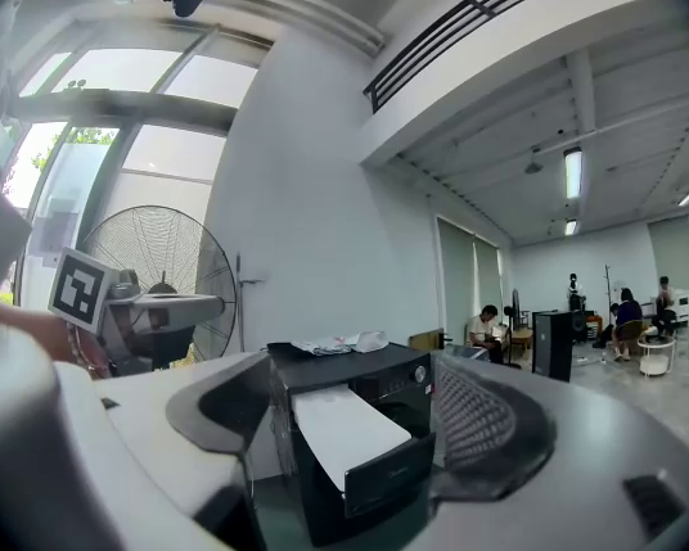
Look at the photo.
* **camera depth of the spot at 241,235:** 3.7 feet
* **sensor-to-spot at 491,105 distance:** 3.4 feet
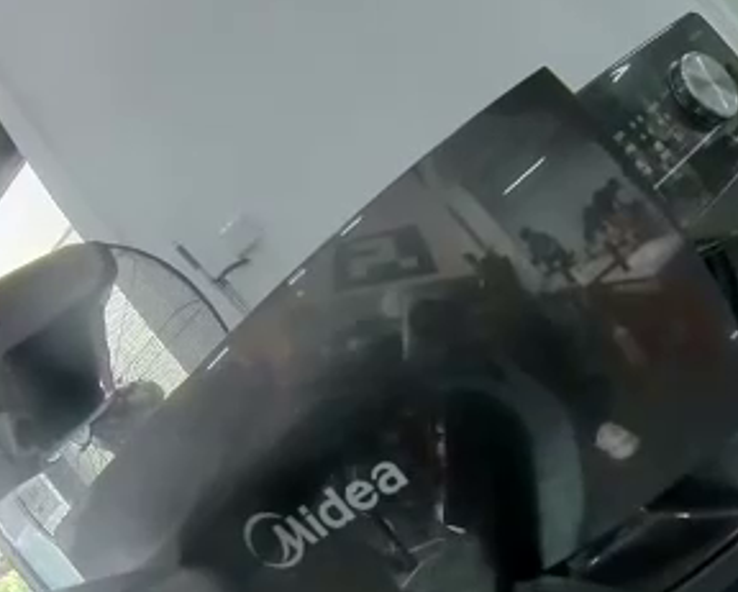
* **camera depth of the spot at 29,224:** 4.8 feet
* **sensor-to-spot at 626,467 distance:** 0.2 feet
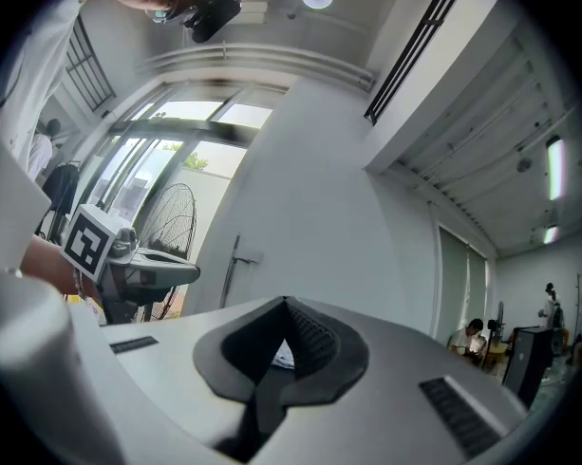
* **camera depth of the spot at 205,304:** 2.6 feet
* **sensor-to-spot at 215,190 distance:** 4.5 feet
